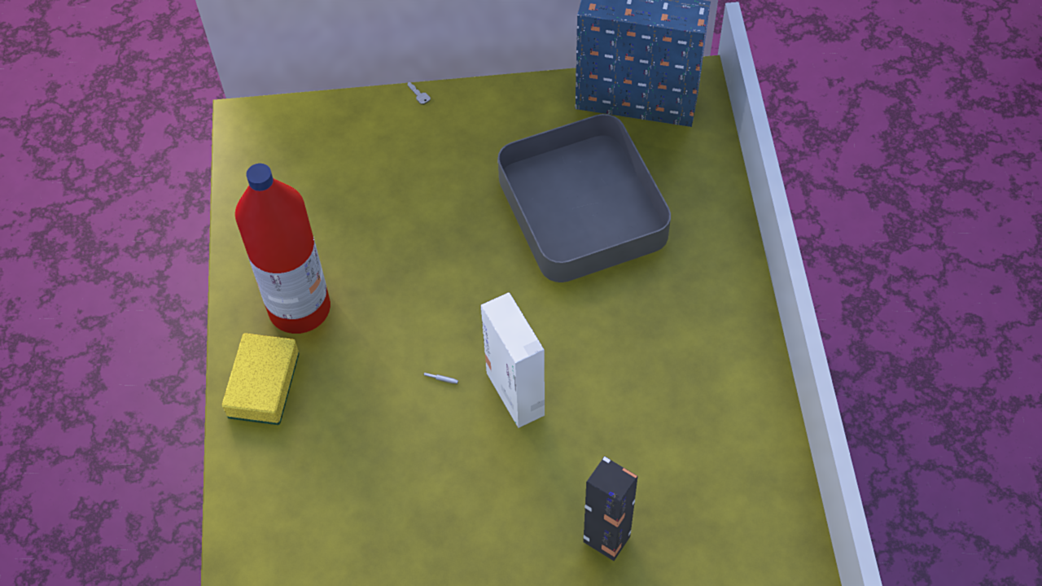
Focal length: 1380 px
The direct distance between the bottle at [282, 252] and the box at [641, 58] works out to 0.60 meters.
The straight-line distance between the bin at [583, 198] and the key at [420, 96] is 0.31 meters.
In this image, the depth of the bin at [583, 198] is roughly 2.01 meters.
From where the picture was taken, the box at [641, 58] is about 1.97 meters away.
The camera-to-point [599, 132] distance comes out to 2.06 meters.
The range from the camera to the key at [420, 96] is 2.12 meters.
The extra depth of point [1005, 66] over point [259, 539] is 1.39 meters.
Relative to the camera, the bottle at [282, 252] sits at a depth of 1.73 meters.
